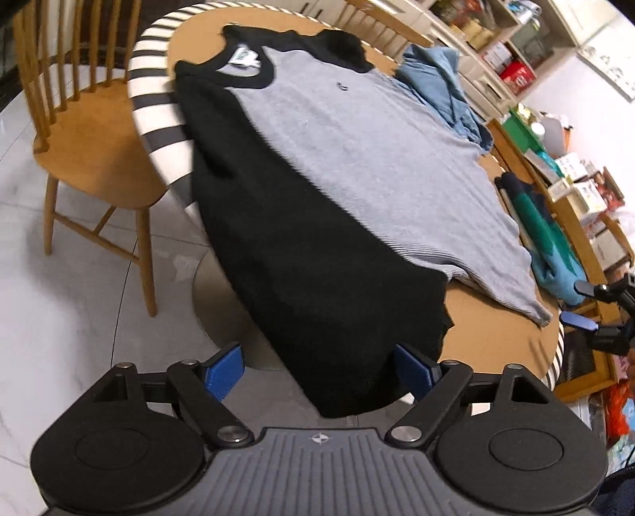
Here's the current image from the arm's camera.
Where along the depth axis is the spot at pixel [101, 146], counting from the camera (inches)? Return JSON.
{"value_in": 17.3}
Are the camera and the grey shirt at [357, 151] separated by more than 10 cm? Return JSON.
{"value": true}
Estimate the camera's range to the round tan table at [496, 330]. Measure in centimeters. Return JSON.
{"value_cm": 25.0}
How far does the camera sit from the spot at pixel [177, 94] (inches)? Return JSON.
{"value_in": 6.5}
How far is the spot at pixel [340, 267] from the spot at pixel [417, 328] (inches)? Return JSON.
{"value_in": 2.3}
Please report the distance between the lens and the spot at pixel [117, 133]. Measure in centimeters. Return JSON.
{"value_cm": 47.1}
